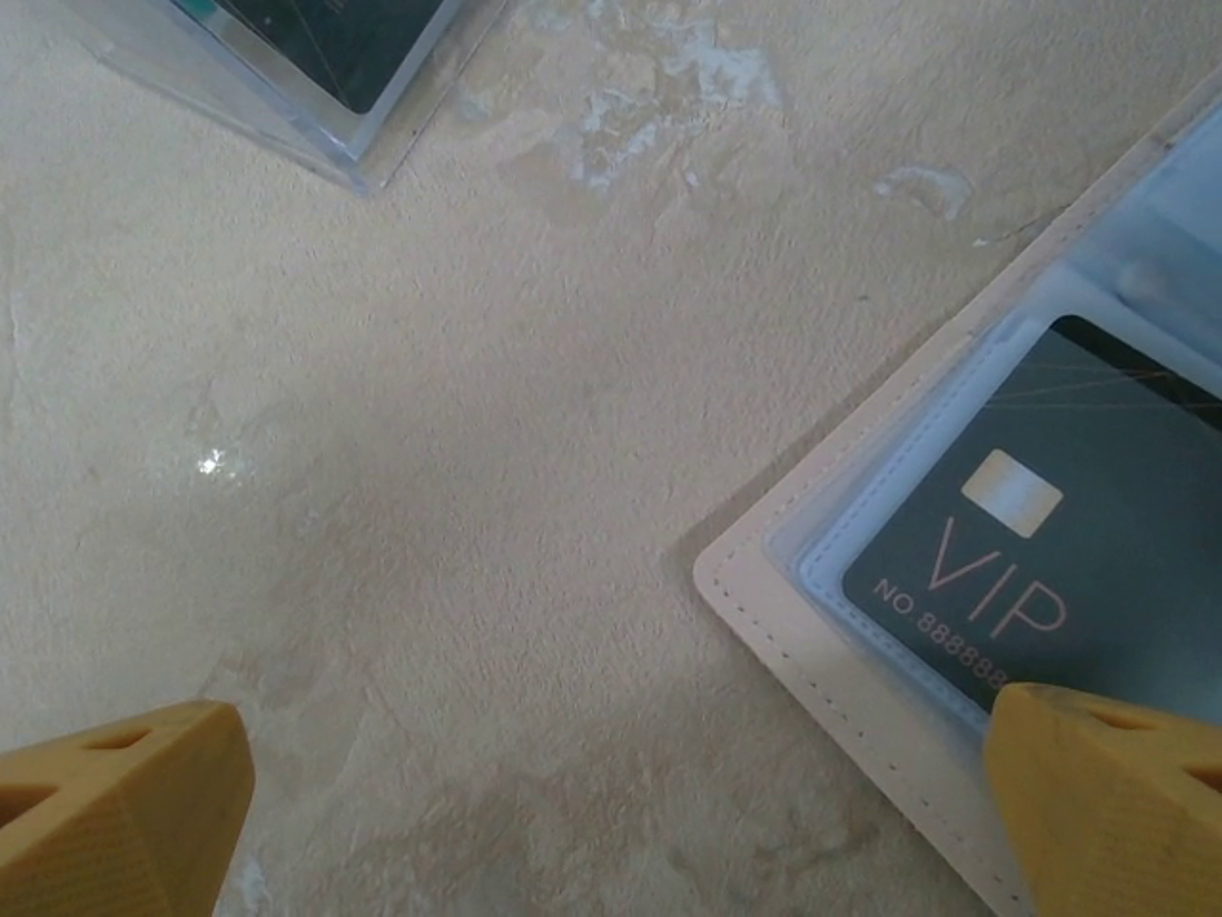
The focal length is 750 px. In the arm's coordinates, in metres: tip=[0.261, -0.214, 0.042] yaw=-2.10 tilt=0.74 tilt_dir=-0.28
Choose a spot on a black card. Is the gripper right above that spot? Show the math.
Black card: at (1054, 553)
Where the gripper would land: (646, 709)
Error right in the image ≈ 0.059 m
Error up in the image ≈ 0.022 m
Image right, in the arm's axes = (cos(yaw), sin(yaw)) = (cos(-2.10), sin(-2.10)) = (-0.505, -0.863)
Image up, in the arm's axes = (-sin(yaw), cos(yaw)) = (0.863, -0.505)
Move = error right * image right + error up * image up = 0.059 * (-0.505, -0.863) + 0.022 * (0.863, -0.505) = (-0.011, -0.062) m
New position = tip + move = (0.261, -0.214) + (-0.011, -0.062) = (0.250, -0.276) m
Distance to move = sqrt((-0.011)^2 + (-0.062)^2) = 0.063 m
Lined up (within 0.02 m)? 0.063 >= 0.02, so no
